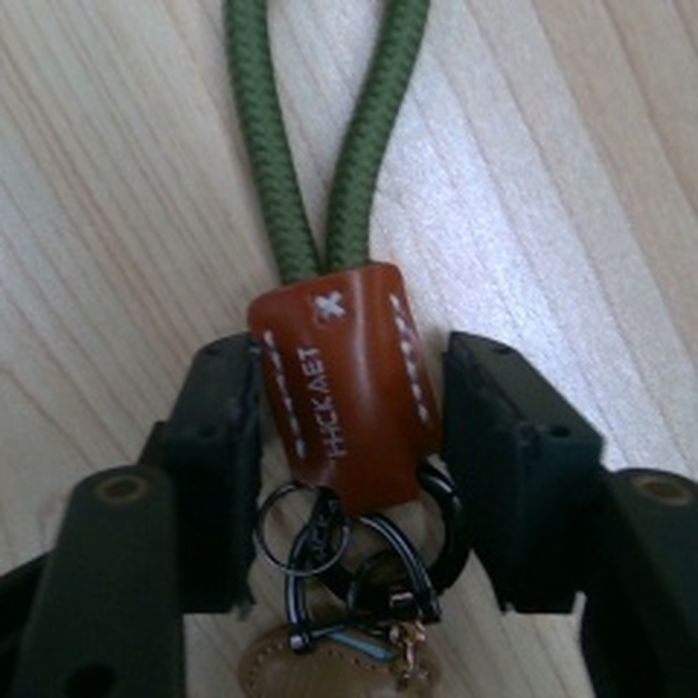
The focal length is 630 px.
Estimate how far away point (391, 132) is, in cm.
10.1
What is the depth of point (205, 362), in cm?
8.6
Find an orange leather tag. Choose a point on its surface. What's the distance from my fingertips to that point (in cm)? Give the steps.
Where the fingertips would meet: pixel (348, 385), depth ≈ 11.2 cm
Orange leather tag: pixel (333, 327), depth ≈ 8.2 cm
Forward = object depth - fingertip depth = 8.2 - 11.2 = -3.0 cm
Right of the fingertips ≈ -0.4 cm
Down from the fingertips ≈ -0.9 cm
Total distance = √(forward² + right² + down²) = √((-3.0)² + (-0.4)² + (-0.9)²) = 3.2 cm
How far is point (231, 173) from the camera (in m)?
0.11
